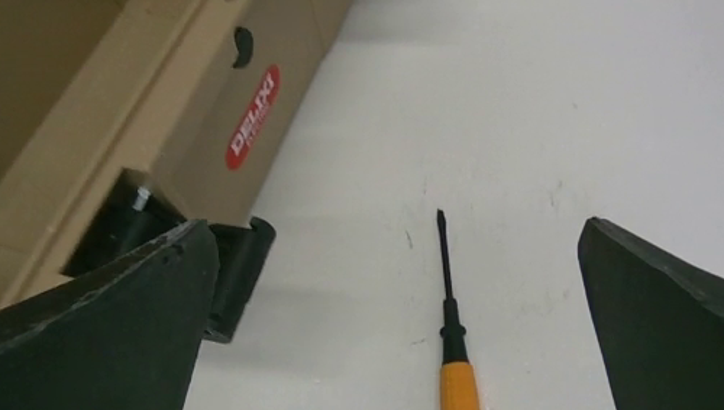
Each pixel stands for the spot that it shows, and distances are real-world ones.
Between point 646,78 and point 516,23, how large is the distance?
11.2 centimetres

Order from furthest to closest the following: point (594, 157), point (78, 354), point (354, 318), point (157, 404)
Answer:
point (594, 157)
point (354, 318)
point (157, 404)
point (78, 354)

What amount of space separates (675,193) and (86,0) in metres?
0.47

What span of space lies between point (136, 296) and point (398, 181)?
339mm

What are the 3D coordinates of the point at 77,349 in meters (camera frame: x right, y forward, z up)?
(-0.039, 0.092, -0.020)

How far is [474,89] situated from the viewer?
0.47 m

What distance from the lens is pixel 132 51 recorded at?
1.729ft

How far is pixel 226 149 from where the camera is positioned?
0.38m

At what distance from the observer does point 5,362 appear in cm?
7.6

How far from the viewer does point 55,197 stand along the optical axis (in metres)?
0.47

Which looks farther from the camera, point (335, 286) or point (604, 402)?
point (335, 286)

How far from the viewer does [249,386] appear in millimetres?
391

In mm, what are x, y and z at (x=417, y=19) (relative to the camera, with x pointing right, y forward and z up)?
(47, 514, 156)

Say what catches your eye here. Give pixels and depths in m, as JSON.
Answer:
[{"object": "screwdriver", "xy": [458, 390], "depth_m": 0.352}]

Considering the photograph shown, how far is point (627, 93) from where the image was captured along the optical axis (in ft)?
1.48

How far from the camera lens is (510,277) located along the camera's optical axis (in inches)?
15.65

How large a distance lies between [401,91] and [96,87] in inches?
9.73

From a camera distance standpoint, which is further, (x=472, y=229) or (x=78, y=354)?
(x=472, y=229)
